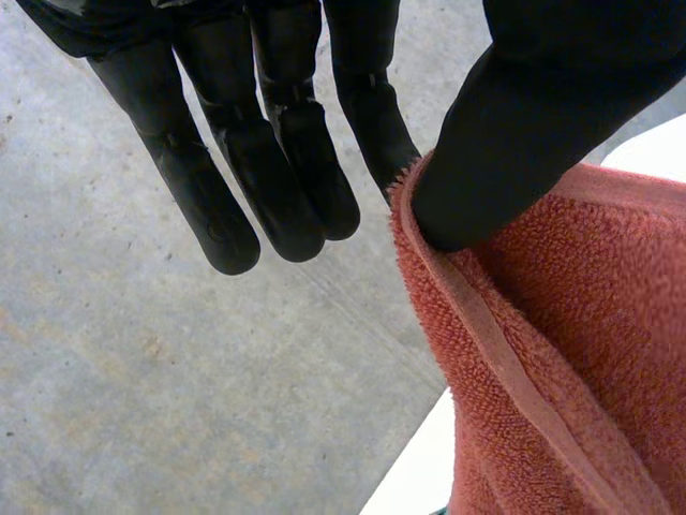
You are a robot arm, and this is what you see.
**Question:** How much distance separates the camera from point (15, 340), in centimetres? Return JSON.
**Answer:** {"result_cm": 57.7}

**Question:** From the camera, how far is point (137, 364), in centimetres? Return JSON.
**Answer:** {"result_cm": 61.3}

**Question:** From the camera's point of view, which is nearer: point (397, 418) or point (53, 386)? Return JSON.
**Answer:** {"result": "point (53, 386)"}

